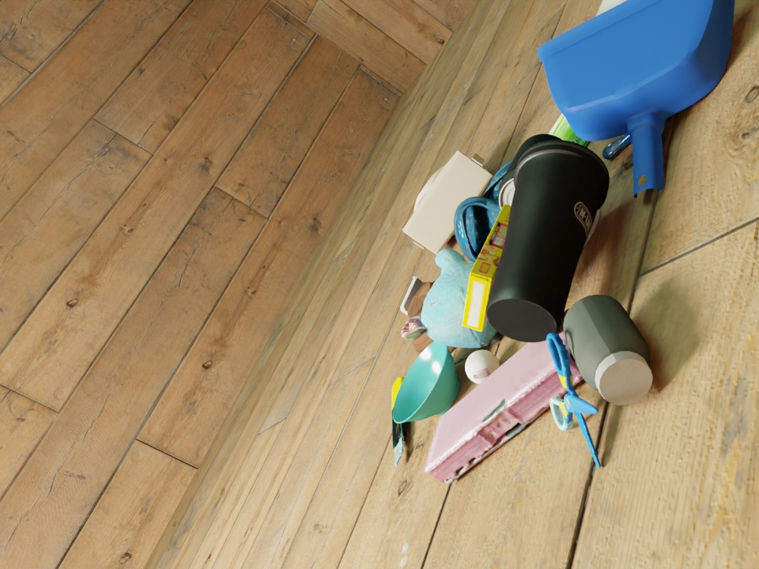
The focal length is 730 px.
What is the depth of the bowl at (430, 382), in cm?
93.5
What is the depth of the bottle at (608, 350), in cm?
61.5
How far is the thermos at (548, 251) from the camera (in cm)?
75.7
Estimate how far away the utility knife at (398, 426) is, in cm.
102.3
